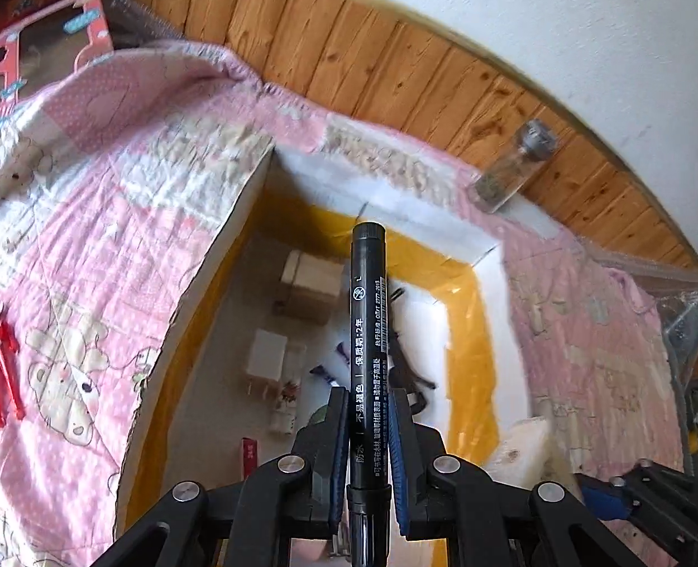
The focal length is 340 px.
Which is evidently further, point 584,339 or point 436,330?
point 584,339

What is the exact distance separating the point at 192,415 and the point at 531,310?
46.1 centimetres

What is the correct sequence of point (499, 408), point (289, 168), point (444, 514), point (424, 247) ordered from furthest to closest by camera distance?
point (424, 247) > point (289, 168) > point (499, 408) > point (444, 514)

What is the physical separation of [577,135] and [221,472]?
0.719 m

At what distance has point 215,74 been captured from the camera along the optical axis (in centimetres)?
49.4

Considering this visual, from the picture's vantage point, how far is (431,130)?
56.8 cm

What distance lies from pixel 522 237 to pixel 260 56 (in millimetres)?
579

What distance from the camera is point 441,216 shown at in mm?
291

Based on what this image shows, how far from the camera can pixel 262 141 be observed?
45.3cm

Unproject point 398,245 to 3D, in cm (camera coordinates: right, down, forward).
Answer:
(4.7, -3.7, 32.5)

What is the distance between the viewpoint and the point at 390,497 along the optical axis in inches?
4.04

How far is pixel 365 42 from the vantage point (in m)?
0.461

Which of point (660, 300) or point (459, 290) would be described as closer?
point (459, 290)

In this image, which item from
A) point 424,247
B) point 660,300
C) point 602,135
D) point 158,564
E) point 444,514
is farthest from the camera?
point 660,300

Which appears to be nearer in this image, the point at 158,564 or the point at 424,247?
the point at 158,564

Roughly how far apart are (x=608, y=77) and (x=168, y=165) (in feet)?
2.305

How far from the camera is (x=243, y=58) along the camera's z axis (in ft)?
1.648

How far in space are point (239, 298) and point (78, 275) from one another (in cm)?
16.9

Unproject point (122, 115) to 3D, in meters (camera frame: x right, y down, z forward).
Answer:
(-0.322, -0.242, 0.365)

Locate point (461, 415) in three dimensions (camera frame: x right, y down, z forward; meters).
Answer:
(0.098, 0.115, 0.272)

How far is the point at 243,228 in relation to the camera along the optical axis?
0.891ft

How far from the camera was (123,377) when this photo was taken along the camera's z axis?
22.8 centimetres

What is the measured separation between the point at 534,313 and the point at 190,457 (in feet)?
1.560
